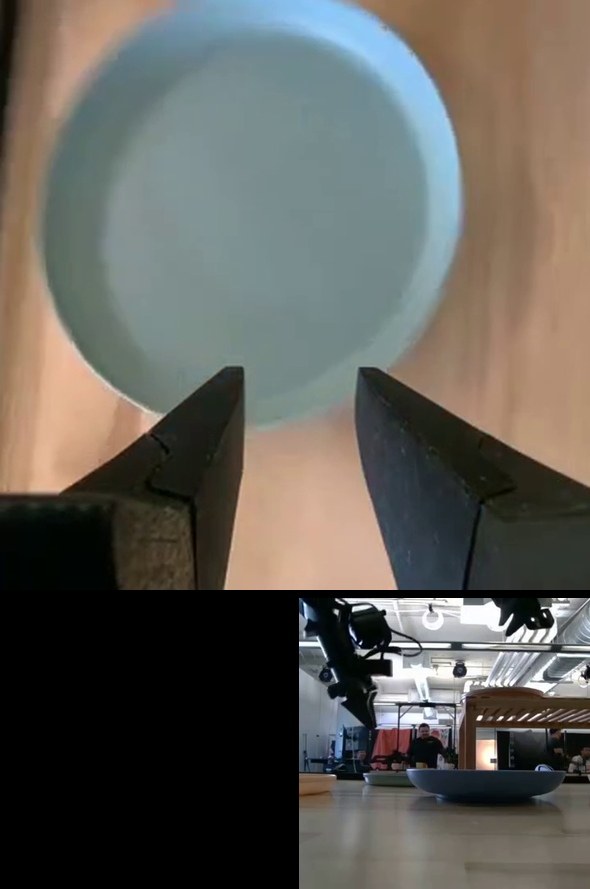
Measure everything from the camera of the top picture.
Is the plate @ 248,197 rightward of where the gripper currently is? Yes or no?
no
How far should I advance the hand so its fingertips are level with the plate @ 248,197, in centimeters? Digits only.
14.4
